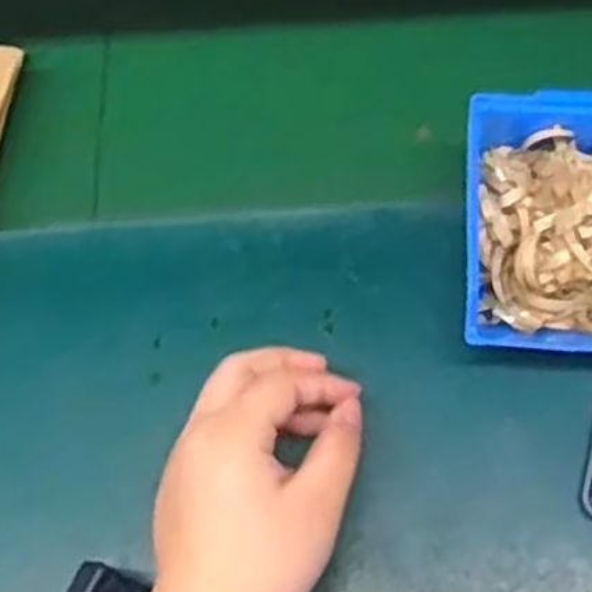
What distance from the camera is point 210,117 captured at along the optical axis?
59.4 centimetres

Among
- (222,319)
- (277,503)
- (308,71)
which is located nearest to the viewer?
(277,503)

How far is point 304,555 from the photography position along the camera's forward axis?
16.40 inches

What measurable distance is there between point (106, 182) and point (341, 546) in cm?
25.2

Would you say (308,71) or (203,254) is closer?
(203,254)

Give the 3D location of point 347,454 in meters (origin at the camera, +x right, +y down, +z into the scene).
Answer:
(0.024, 0.072, 0.445)

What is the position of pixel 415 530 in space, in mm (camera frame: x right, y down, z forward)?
(60, 117, 482)

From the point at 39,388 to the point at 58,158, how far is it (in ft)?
0.48

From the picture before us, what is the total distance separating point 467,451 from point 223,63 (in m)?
0.29

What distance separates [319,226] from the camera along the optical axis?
0.54 meters

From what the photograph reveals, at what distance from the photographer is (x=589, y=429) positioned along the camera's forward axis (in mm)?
483

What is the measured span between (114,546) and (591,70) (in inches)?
15.55

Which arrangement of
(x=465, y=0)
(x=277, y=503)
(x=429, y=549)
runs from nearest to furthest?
1. (x=277, y=503)
2. (x=429, y=549)
3. (x=465, y=0)

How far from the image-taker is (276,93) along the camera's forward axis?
1.953 feet

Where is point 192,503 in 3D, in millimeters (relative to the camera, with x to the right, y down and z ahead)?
(-44, 89, 426)

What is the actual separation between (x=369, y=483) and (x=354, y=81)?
25.2 cm

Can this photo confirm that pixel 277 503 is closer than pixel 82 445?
Yes

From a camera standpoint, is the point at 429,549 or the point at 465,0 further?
the point at 465,0

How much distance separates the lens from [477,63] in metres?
0.60

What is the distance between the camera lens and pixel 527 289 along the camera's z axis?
1.600 feet

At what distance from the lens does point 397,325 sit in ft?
1.70

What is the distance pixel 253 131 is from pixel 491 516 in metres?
0.27

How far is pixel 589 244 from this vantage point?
49.3 centimetres
